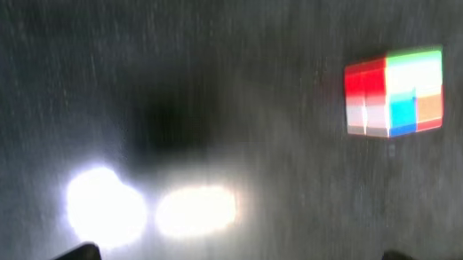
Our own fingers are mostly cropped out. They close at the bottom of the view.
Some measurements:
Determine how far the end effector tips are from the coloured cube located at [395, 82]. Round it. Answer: 7 in
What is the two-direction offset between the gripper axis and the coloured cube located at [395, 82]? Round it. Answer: right 4 in and up 1 in
